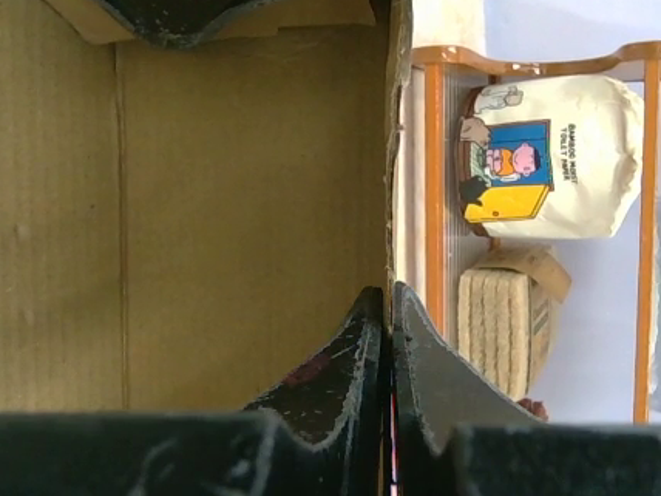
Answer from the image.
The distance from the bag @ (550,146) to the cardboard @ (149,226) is 30.0 centimetres.
